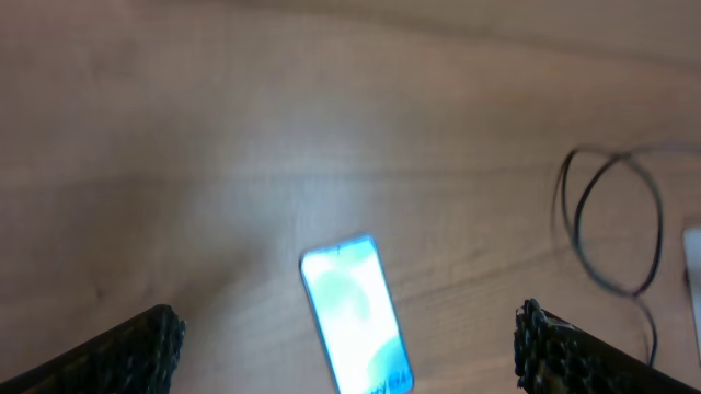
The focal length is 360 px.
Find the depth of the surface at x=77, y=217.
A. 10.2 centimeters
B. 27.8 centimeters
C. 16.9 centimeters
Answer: B.
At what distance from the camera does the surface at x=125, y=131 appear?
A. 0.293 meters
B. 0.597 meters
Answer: A.
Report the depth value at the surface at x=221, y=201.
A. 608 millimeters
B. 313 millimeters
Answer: B.
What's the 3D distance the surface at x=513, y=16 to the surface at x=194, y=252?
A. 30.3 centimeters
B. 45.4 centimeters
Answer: B.
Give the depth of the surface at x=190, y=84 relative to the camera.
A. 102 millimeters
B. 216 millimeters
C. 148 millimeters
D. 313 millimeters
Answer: D.
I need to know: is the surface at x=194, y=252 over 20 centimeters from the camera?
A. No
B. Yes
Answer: B.
